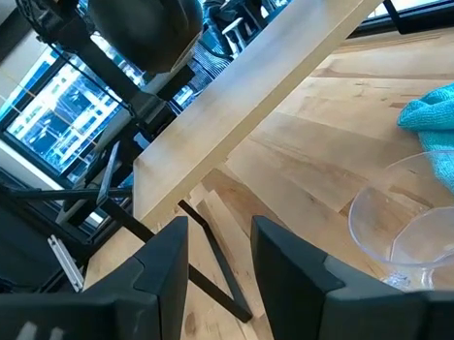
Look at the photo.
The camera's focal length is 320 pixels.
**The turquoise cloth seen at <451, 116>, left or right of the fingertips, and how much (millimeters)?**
201 mm to the right.

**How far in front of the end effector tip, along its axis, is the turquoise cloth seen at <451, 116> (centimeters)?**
16.1 cm.

